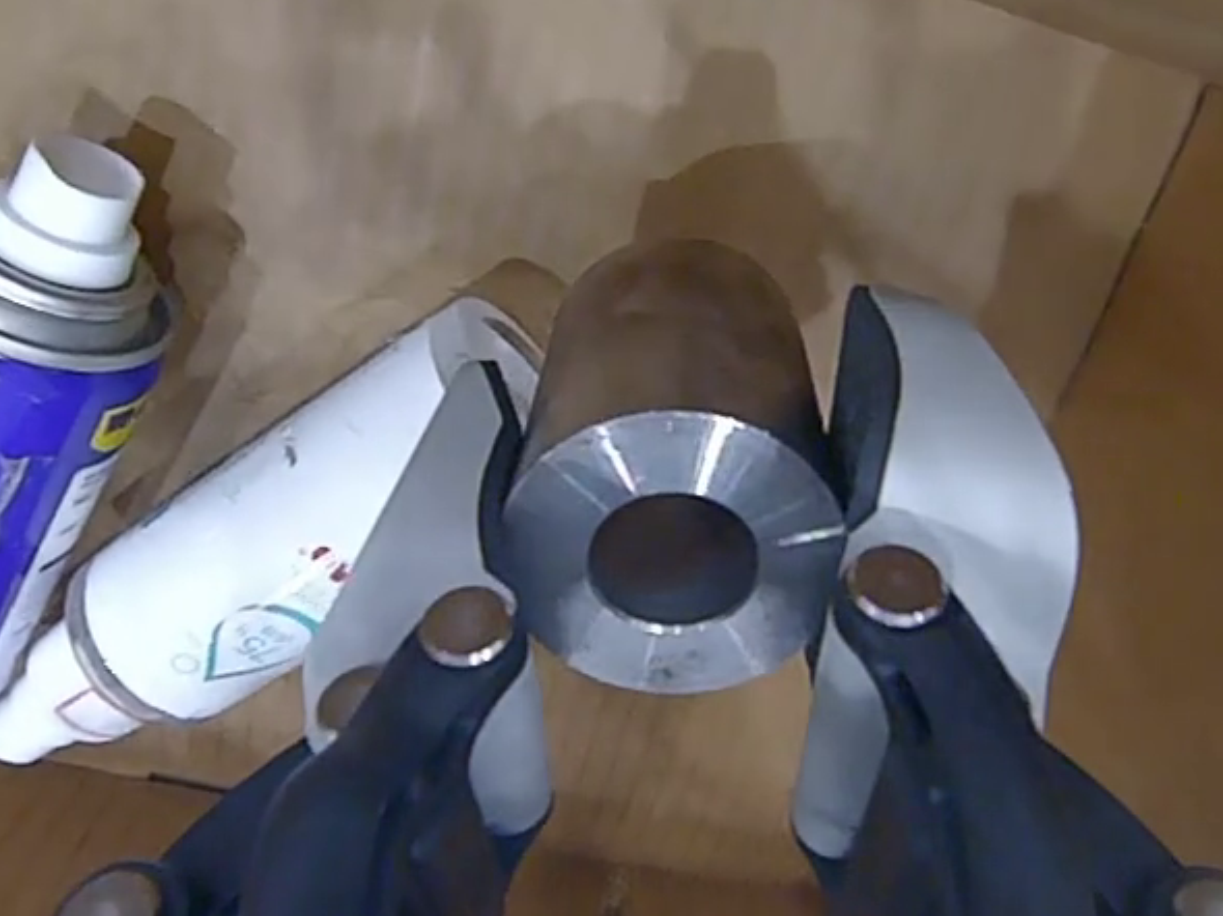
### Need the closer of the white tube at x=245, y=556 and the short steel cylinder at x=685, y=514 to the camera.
the short steel cylinder

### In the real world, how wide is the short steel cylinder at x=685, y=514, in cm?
3.2 centimetres

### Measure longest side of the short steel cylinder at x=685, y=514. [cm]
5.2 centimetres

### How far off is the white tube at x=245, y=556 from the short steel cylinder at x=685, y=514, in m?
0.097 metres

